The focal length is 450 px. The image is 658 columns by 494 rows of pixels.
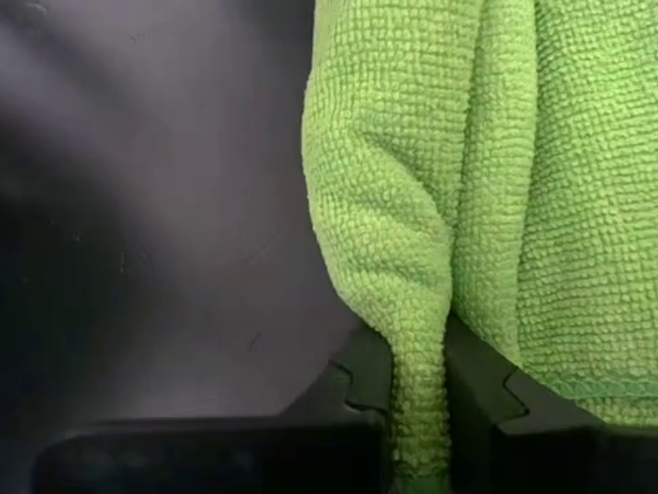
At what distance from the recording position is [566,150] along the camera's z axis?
0.323ft

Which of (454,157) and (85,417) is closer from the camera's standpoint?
(454,157)

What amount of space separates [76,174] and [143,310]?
0.212 ft

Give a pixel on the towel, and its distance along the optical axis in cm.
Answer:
(411, 349), 8.2 cm

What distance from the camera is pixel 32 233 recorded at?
0.635ft

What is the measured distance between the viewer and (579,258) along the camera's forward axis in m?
0.094

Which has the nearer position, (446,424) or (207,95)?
(446,424)

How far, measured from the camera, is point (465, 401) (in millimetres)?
67

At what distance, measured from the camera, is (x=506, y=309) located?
9.5 cm

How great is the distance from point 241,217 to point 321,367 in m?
0.051

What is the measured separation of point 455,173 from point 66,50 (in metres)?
0.175

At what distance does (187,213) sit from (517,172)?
0.337 ft

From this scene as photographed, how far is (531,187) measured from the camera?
102 mm

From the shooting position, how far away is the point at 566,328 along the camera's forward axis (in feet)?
0.309

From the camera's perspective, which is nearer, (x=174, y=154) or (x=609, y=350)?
(x=609, y=350)

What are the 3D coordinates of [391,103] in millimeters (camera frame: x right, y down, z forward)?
(13, -30, 94)

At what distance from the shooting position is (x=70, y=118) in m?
0.185

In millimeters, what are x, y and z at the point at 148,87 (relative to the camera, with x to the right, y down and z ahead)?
(-63, -56, 163)

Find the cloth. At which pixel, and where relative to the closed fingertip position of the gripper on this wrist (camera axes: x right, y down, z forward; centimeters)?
[416,410], offset (-0.6, 1.1, -2.8)
